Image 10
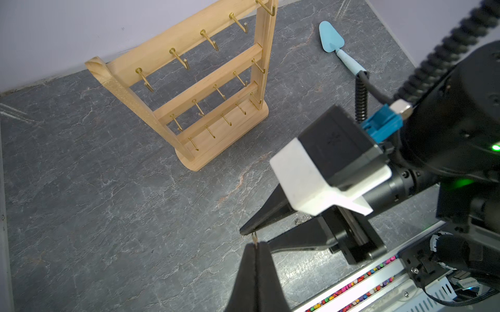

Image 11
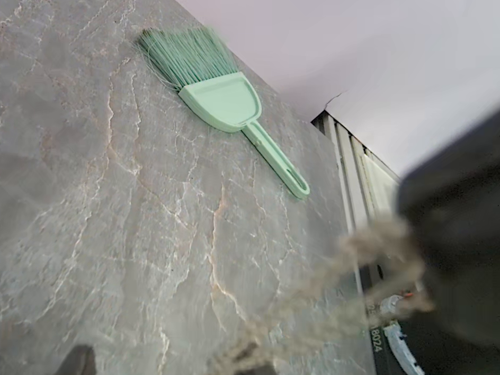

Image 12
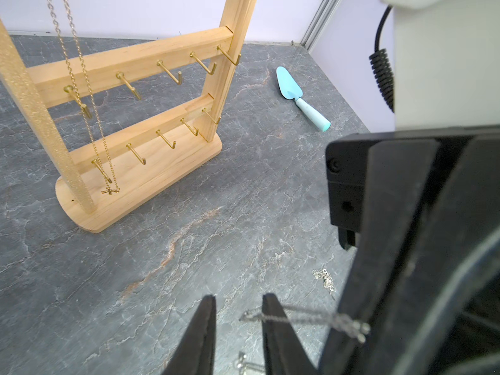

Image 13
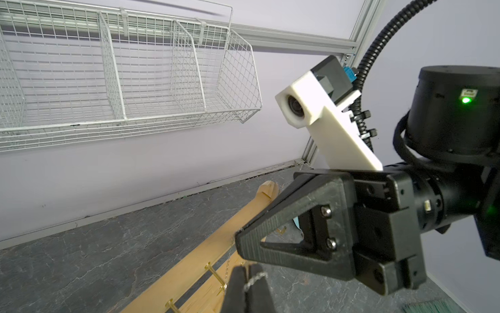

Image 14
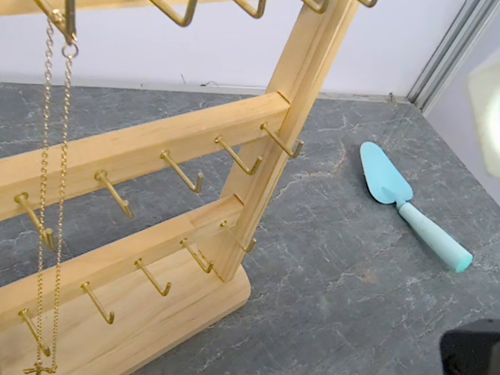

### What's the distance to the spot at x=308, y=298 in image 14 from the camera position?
Estimated at 456 millimeters.

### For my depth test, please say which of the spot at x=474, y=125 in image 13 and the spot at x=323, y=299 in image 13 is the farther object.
Farther: the spot at x=323, y=299 in image 13

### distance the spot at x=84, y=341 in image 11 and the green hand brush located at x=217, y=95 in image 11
That's roughly 240 millimeters.

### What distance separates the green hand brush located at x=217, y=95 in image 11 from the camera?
Looks like 331 millimeters.

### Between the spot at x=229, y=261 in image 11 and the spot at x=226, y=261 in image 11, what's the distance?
Estimated: 3 millimeters.

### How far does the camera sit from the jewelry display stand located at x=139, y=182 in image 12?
302 millimeters, roughly.

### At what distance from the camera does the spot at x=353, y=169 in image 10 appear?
Close to 80 millimeters.

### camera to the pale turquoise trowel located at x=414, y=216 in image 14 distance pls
It's about 586 millimeters away.

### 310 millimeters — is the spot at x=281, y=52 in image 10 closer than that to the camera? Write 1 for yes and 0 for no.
0

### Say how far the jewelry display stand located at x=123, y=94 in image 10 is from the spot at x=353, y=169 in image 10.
Around 220 millimeters.

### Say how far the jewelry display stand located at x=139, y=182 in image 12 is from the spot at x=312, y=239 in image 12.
Roughly 300 millimeters in a straight line.

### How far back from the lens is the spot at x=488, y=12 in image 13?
About 487 millimeters.

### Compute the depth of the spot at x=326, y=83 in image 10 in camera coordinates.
Maybe 499 millimeters.

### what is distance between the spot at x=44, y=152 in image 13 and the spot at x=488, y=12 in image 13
About 922 millimeters.

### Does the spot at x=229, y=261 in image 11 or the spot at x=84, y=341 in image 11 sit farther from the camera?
I think the spot at x=229, y=261 in image 11.

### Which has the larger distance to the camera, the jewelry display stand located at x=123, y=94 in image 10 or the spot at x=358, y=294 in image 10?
It would be the spot at x=358, y=294 in image 10.

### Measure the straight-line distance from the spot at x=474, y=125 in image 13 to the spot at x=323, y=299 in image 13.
They're about 444 millimeters apart.

